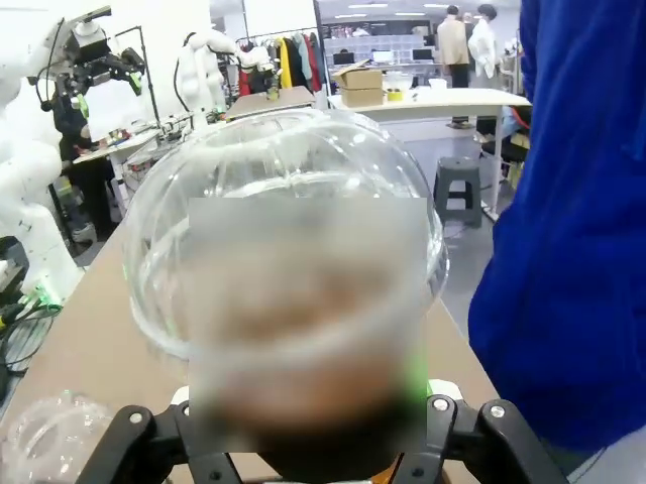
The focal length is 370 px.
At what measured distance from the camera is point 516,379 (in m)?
0.39

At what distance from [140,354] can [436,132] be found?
181.06 inches

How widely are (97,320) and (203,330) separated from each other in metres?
0.52

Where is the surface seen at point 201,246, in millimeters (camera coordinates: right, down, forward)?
(-28, -1, 80)

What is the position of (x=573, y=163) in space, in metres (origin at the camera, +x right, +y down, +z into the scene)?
(0.232, -0.083, 0.278)

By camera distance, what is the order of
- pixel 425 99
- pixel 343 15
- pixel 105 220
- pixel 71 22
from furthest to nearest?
pixel 343 15 > pixel 105 220 > pixel 425 99 > pixel 71 22

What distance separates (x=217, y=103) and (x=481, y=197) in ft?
7.27

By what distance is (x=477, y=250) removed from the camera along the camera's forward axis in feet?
6.64

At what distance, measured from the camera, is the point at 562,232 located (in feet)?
0.99

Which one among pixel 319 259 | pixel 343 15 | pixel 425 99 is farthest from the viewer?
pixel 343 15

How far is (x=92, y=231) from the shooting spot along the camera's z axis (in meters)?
3.01

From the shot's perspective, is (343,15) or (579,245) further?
(343,15)

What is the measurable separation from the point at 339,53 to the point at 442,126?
1924 mm

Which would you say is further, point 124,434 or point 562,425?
point 562,425

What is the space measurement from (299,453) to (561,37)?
1.233ft

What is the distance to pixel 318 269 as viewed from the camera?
79 millimetres

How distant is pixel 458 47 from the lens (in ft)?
12.97

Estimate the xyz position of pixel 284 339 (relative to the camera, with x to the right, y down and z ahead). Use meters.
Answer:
(-0.009, 0.019, 0.078)

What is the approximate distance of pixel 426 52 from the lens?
5068 millimetres

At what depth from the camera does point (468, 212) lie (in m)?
2.25

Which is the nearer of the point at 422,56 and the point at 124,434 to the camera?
the point at 124,434

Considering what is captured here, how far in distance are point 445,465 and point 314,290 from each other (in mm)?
264

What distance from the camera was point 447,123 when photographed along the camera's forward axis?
4565 millimetres
